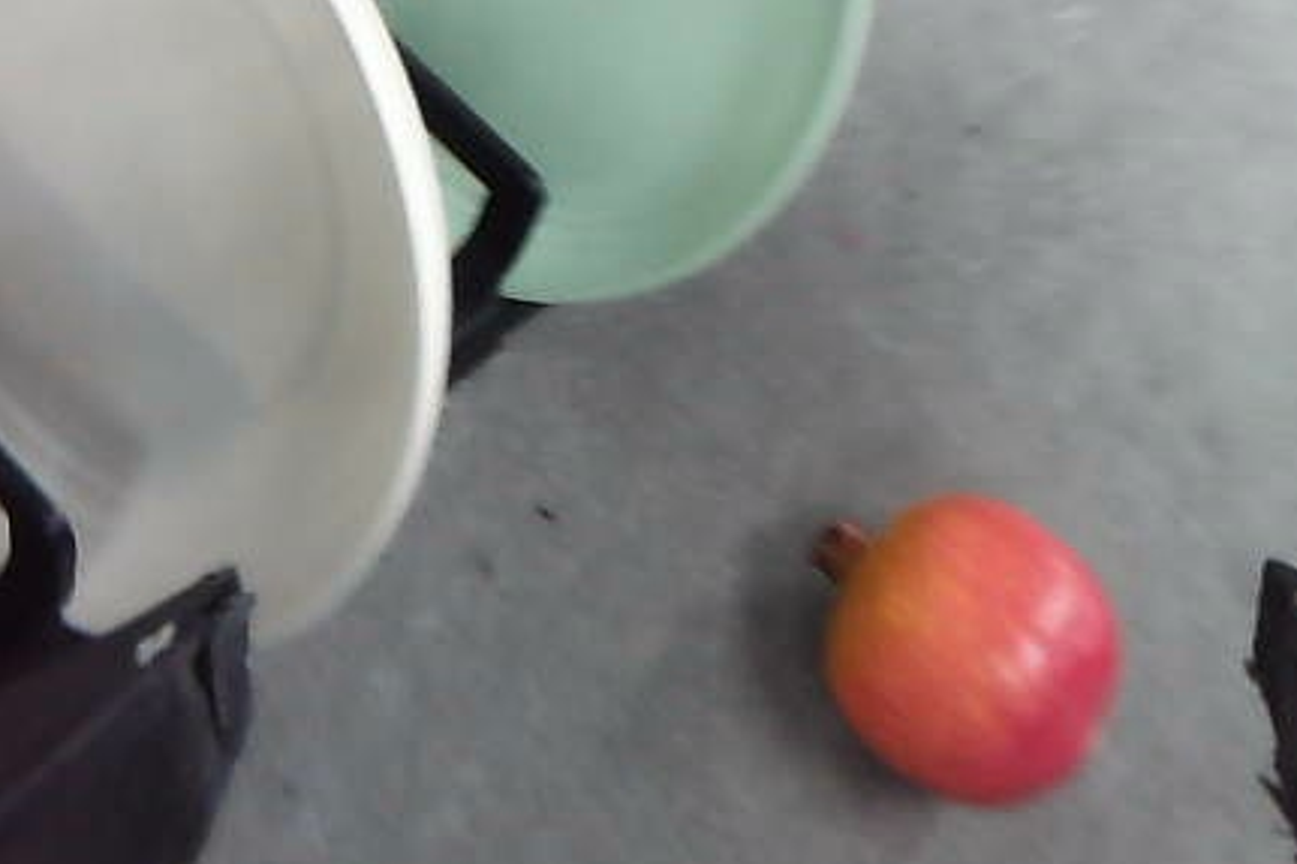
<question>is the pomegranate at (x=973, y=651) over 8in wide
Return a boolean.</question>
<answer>False</answer>
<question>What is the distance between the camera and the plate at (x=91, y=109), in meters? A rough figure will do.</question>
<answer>Roughly 0.31m</answer>
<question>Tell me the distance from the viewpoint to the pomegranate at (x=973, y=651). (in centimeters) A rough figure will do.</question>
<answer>Roughly 35cm</answer>
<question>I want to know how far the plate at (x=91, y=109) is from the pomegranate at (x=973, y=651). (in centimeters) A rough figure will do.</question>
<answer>Roughly 25cm</answer>
